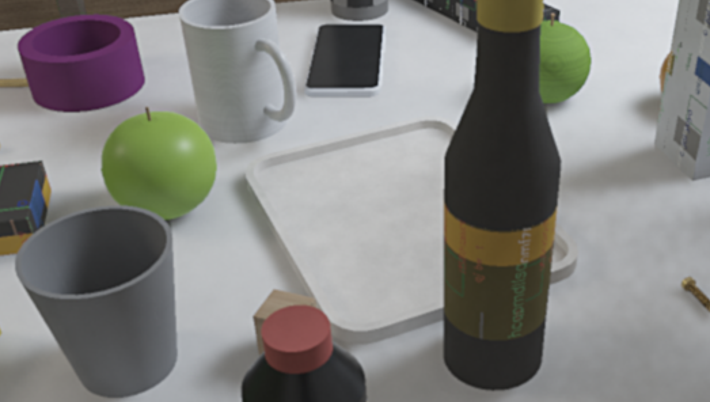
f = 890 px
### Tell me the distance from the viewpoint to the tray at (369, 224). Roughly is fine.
Approximately 25 inches.

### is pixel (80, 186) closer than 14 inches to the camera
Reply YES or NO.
NO

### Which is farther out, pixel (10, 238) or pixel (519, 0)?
The more distant is pixel (10, 238).

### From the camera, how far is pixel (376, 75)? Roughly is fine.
It's 32 inches away.

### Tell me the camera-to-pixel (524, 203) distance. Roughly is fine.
Depth: 17 inches.

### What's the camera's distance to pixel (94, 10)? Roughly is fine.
Roughly 107 inches.

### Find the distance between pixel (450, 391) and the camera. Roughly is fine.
That's 20 inches.

